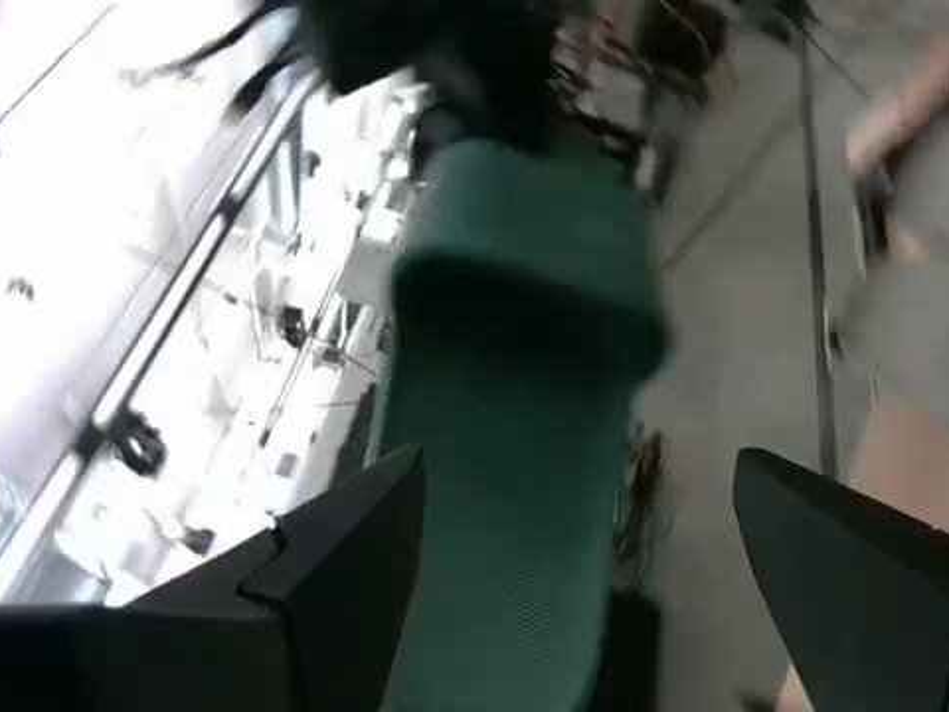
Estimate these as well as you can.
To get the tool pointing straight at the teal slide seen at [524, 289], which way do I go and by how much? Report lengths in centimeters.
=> 1.0cm to the left, then 0.6cm up
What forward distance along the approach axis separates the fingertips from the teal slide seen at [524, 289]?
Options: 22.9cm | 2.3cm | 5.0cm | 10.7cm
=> 10.7cm
